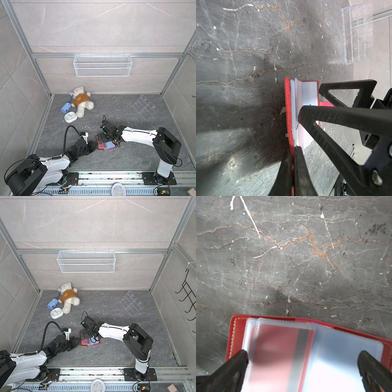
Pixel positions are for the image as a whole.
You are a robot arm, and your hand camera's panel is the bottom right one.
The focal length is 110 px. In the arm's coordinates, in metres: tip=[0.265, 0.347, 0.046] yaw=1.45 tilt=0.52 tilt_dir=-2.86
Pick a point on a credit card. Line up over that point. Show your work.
Credit card: pixel (278, 347)
Going straight down, the gripper lands at: (306, 346)
Error right in the image: about -0.024 m
Error up in the image: about 0.002 m
Image right, in the arm's axes = (cos(yaw), sin(yaw)) = (cos(1.45), sin(1.45)) = (0.121, 0.993)
Image up, in the arm's axes = (-sin(yaw), cos(yaw)) = (-0.993, 0.121)
Move = error right * image right + error up * image up = -0.024 * (0.121, 0.993) + 0.002 * (-0.993, 0.121) = (-0.005, -0.024) m
Target = tip + move = (0.265, 0.347) + (-0.005, -0.024) = (0.260, 0.323) m
Length of the move = sqrt((-0.005)^2 + (-0.024)^2) = 0.025 m
Lined up before the move (within 0.02 m)? 0.025 >= 0.02, so no
